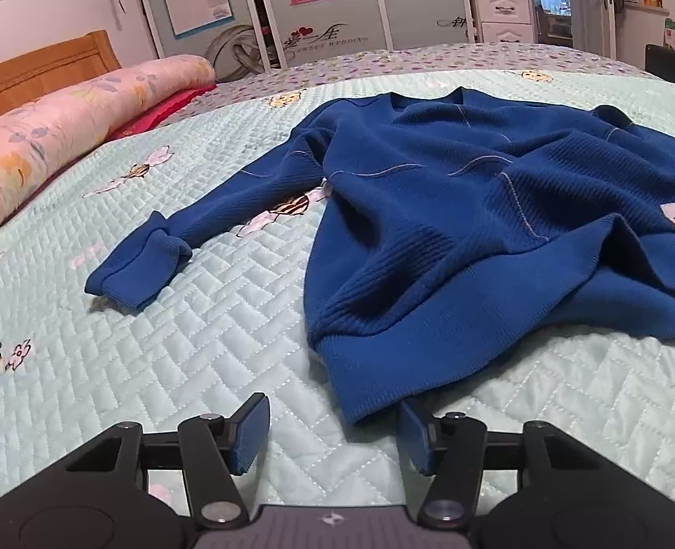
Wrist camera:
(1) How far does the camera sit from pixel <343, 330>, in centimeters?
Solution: 17.9 cm.
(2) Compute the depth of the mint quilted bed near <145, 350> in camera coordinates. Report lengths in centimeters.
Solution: 22.7 cm.
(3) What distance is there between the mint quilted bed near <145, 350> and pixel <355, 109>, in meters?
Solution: 0.407 m.
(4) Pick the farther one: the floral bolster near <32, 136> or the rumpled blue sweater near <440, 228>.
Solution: The floral bolster.
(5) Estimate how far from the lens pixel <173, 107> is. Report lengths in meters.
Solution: 1.189 m.
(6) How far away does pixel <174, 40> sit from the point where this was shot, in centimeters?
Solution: 203.5 cm.
